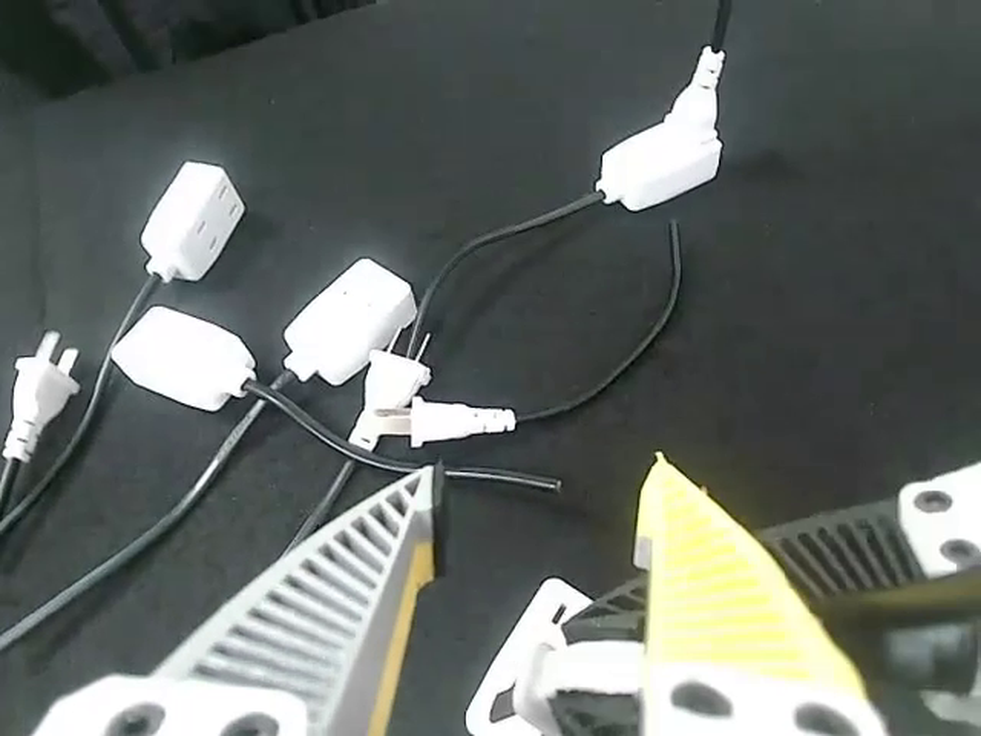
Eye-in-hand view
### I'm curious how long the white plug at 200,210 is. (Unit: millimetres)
56

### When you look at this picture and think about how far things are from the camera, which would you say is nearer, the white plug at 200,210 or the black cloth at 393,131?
white plug

